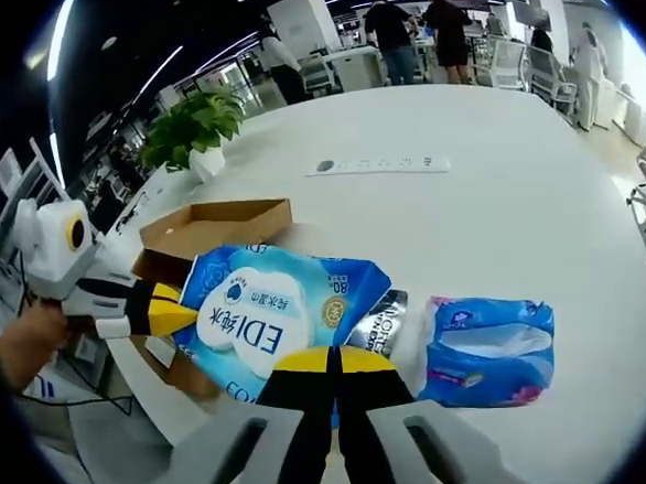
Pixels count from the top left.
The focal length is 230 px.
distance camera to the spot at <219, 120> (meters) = 0.57
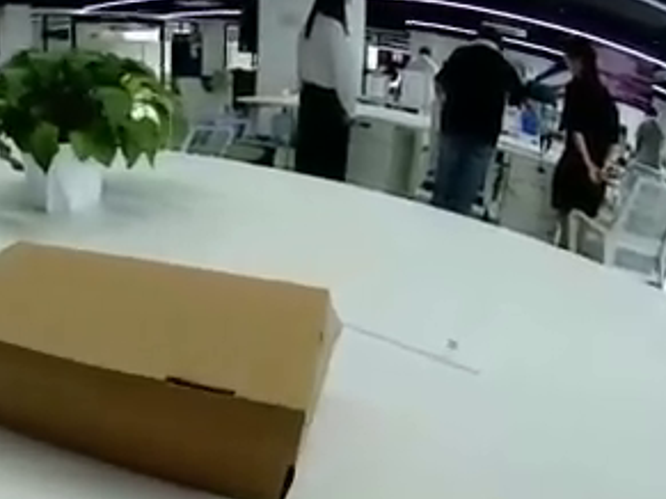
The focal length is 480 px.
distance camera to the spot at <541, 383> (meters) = 0.48
